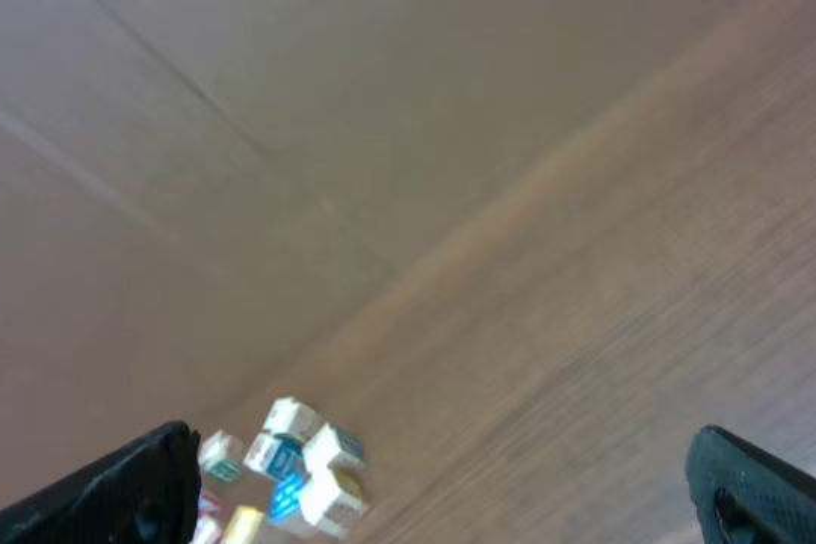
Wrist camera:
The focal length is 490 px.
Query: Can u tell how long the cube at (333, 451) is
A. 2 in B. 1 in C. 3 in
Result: A
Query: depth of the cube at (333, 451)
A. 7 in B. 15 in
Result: B
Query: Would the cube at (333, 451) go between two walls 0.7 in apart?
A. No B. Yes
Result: A
